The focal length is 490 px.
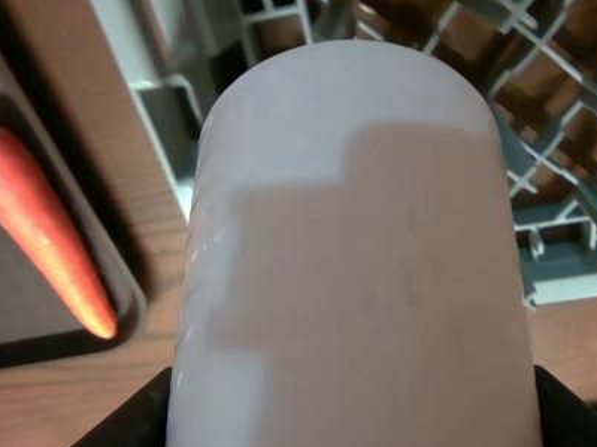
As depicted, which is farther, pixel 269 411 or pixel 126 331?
pixel 126 331

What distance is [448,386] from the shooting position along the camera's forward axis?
2.62 inches

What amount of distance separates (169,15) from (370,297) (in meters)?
0.123

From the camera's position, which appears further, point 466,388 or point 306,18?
point 306,18

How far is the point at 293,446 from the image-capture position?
64 mm

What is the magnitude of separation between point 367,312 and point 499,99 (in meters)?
0.199

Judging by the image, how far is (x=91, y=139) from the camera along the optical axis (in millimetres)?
270

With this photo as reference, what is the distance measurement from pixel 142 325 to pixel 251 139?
259 mm

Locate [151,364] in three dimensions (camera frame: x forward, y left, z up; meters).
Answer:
(0.357, 0.102, -0.100)

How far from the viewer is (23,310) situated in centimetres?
33.8

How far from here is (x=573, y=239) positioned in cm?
25.5

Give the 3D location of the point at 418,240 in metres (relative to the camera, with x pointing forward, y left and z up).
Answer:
(0.072, -0.018, -0.003)

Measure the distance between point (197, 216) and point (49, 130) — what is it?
216mm

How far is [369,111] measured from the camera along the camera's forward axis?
8.0 cm

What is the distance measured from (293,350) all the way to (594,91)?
19.6cm

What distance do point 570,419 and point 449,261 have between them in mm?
35

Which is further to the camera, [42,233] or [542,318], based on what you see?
[542,318]

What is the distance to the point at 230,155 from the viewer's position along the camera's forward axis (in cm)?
8.7

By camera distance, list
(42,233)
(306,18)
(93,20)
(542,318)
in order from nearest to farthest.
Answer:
(306,18)
(93,20)
(42,233)
(542,318)

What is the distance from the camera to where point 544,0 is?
0.201m

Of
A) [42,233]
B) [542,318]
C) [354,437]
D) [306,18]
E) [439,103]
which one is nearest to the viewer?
[354,437]

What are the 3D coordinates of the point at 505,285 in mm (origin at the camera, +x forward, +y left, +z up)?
(78, -35, -10)

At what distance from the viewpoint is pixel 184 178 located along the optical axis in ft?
0.533
